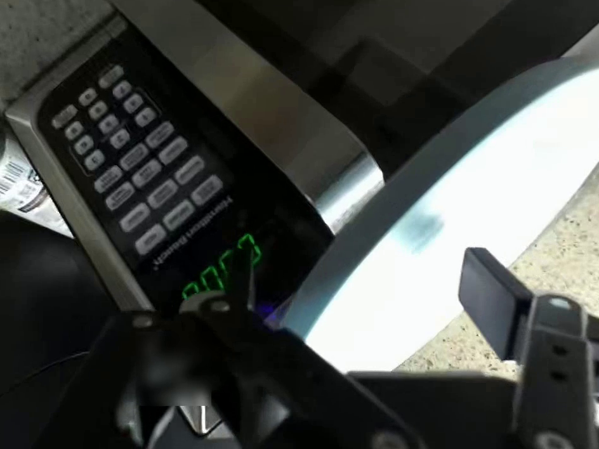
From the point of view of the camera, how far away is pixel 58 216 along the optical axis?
36.5 centimetres

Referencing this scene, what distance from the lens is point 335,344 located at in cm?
16.7

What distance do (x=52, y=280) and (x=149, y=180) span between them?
0.591 feet

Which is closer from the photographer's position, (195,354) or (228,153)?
(195,354)

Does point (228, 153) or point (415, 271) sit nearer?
point (415, 271)

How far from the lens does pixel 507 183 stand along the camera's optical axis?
17.6 centimetres

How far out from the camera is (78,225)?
0.824 ft

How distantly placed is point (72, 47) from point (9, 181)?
0.11 meters

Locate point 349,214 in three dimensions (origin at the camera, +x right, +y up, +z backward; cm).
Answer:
(2.0, 0.4, -19.2)

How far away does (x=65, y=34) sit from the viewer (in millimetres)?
326

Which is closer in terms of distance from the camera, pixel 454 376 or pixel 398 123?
pixel 454 376

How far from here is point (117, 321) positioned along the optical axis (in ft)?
0.36

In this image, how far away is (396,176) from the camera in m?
0.14

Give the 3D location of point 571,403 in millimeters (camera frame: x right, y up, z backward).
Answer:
(46, -30, -81)

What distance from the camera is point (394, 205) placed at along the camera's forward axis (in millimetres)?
141

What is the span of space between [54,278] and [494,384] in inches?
14.21

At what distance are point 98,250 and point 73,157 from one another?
0.07 metres

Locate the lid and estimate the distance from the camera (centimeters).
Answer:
[437,217], 15.4 centimeters
